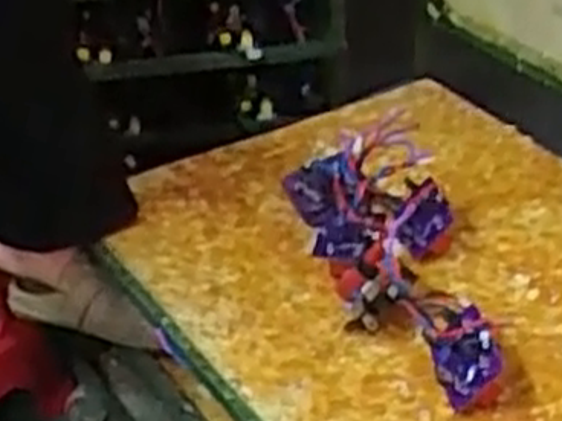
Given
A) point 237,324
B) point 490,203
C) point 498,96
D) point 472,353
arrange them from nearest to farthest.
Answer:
point 472,353
point 237,324
point 490,203
point 498,96

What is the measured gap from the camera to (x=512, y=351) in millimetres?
1055

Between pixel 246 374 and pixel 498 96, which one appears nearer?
pixel 246 374

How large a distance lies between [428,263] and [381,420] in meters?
0.240

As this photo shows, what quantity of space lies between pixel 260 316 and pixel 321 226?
0.518ft

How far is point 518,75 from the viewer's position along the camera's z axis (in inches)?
54.34

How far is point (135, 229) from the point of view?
1.309 m

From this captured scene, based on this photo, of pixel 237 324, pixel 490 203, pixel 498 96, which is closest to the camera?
pixel 237 324

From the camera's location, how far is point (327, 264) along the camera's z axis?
117.3 centimetres

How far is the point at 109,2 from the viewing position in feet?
5.622

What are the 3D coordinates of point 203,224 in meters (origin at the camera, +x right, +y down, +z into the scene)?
(-0.086, 0.016, 1.297)

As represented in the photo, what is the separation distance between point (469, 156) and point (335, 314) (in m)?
0.332

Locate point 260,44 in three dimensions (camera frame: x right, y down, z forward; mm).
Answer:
(-30, -255, 1758)

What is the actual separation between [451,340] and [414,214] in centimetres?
22.2

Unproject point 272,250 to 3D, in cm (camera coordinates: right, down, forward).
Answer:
(-0.9, 4.4, 124.5)

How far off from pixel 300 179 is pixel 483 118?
1.000 feet

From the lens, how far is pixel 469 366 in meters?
1.007

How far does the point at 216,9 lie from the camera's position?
174.0 cm

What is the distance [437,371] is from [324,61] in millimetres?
797

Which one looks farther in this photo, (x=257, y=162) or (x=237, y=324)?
(x=257, y=162)

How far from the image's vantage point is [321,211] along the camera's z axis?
1.267 meters

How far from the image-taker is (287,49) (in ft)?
5.732
